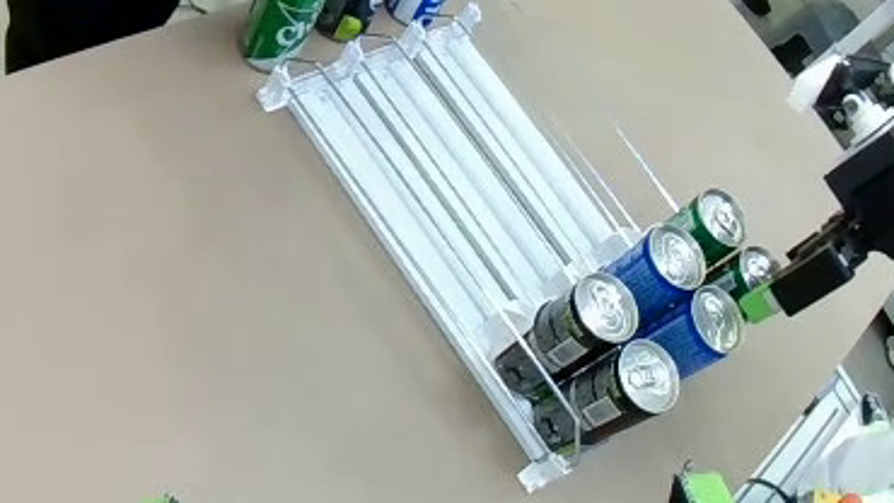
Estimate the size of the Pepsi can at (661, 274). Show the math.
Physical size ≈ 5.3 cm
Edge pixels: (638, 242), (682, 303)
Size in pixels = sqrt((682 - 638)^2 + (303 - 242)^2) = 75 px
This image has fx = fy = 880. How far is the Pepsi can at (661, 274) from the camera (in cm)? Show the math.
Depth = focal length * physical size / size in pixels = 880 * 5.3 / 75 = 62.2 cm
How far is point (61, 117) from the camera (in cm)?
61.6
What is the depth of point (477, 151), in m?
0.75
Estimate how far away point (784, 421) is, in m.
0.77
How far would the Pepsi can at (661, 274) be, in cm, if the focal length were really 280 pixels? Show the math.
Depth = focal length * physical size / size in pixels = 280 * 5.3 / 75 = 19.8 cm
